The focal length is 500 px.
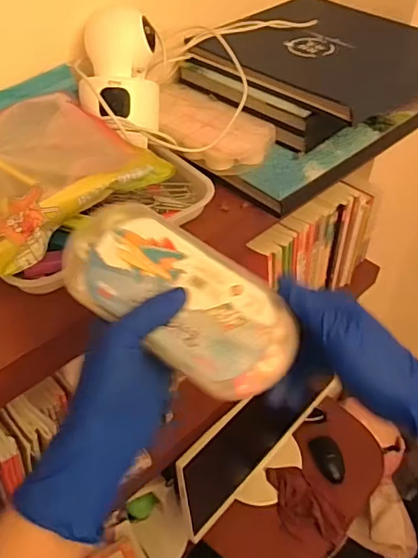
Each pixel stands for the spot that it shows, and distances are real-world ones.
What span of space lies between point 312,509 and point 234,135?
0.890m

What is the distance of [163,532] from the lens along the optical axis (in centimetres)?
108.4

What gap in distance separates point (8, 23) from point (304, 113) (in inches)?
15.37

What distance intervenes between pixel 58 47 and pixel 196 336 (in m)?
0.522

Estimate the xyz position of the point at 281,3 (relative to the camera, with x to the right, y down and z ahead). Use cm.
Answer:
(10.8, -41.0, 73.3)

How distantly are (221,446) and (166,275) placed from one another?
0.819 meters

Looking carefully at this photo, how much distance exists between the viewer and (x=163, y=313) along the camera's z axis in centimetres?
33.2

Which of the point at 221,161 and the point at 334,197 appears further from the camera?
the point at 334,197

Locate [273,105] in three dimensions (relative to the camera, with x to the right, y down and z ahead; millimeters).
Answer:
(71, -192, 552)

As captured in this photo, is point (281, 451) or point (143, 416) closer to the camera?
point (143, 416)

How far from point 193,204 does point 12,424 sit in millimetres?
290

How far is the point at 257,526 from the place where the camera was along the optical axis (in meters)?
1.080

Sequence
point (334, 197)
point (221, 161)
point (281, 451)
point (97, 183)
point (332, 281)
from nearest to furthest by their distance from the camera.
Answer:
point (97, 183)
point (221, 161)
point (334, 197)
point (332, 281)
point (281, 451)

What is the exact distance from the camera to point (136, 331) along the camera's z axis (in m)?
0.324

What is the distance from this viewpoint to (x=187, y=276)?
35.0 centimetres

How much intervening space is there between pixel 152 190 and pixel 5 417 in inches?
11.06

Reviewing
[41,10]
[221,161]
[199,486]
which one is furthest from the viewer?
[199,486]

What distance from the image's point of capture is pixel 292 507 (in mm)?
1120

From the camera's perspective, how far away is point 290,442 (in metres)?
1.200

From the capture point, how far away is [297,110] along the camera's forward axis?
54.2 cm

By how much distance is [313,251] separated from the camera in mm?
778

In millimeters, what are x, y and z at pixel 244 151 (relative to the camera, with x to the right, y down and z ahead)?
(38, -139, 541)
